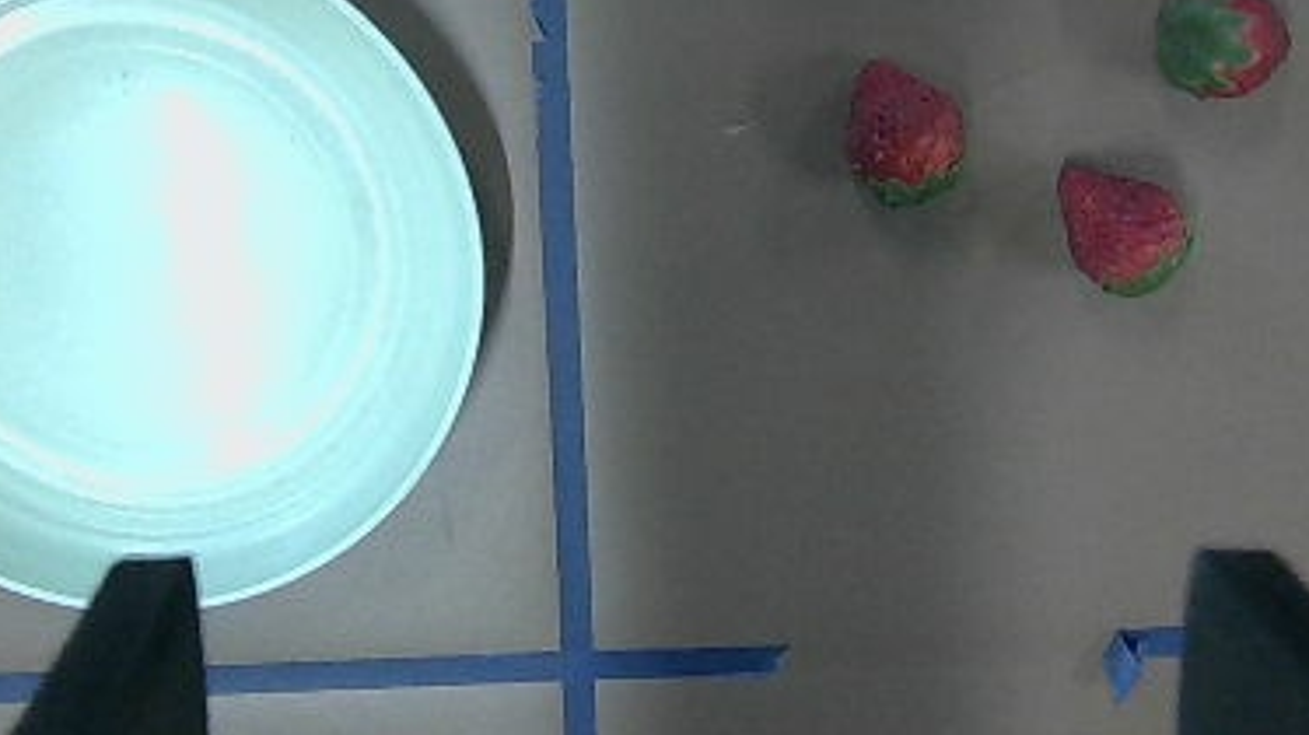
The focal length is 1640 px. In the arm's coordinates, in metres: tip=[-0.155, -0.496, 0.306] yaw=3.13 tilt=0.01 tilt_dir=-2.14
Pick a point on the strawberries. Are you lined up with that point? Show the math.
Strawberries: at (1125, 225)
Spot straight below the gripper: (631, 130)
Offset right in the picture ≈ 0.131 m
Offset up in the picture ≈ -0.024 m
Picture right, in the arm's axes = (cos(yaw), sin(yaw)) = (cos(3.13), sin(3.13)) = (-1.000, 0.012)
Picture up, in the arm's axes = (-sin(yaw), cos(yaw)) = (-0.012, -1.000)
Move = offset right × picture right + offset up × picture up = 0.131 × (-1.000, 0.012) + (-0.024) × (-0.012, -1.000) = (-0.131, 0.026) m
Target = tip + move = (-0.155, -0.496) + (-0.131, 0.026) = (-0.286, -0.470) m
Distance to move = √((-0.131)² + 0.026²) = 0.134 m
Lined up (within 0.02 m)? 0.134 ≥ 0.02, so no
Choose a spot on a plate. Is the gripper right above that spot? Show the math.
Plate: at (124, 246)
Spot straight below the gripper: (631, 130)
Offset right in the picture ≈ -0.143 m
Offset up in the picture ≈ -0.030 m
Picture right, in the arm's axes = (cos(yaw), sin(yaw)) = (cos(3.13), sin(3.13)) = (-1.000, 0.012)
Picture up, in the arm's axes = (-sin(yaw), cos(yaw)) = (-0.012, -1.000)
Move = offset right × picture right + offset up × picture up = -0.143 × (-1.000, 0.012) + (-0.030) × (-0.012, -1.000) = (0.143, 0.028) m
Target = tip + move = (-0.155, -0.496) + (0.143, 0.028) = (-0.012, -0.468) m
Distance to move = √(0.143² + 0.028²) = 0.146 m
Lined up (within 0.02 m)? 0.146 ≥ 0.02, so no
